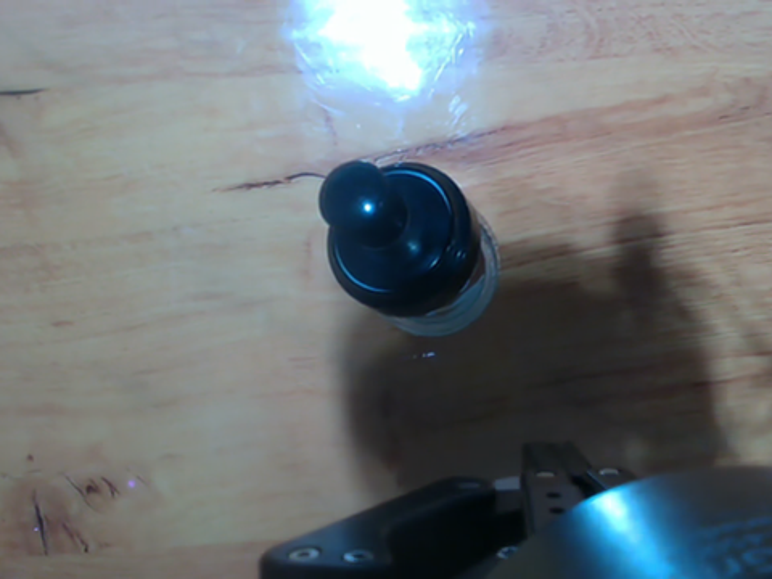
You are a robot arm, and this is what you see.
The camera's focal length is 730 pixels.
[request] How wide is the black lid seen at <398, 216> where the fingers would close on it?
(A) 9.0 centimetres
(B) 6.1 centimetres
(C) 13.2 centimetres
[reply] (B)
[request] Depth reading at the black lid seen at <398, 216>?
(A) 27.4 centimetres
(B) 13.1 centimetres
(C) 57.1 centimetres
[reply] (A)
